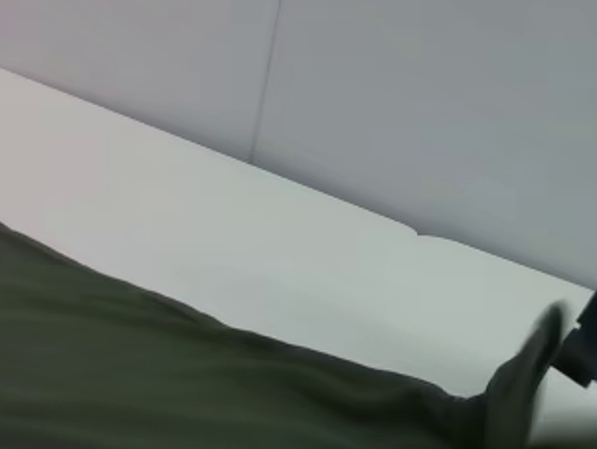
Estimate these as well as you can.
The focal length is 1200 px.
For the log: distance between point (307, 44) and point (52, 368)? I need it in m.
Roughly 0.503 metres.
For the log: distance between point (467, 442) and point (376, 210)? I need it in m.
Roughly 0.453 metres.
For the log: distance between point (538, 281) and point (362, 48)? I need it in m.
Roughly 0.248 metres.
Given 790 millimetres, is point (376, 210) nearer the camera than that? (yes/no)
no
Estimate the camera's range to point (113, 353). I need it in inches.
Around 25.2 inches.
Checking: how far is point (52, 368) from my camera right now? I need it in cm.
It's about 60.8 centimetres away.
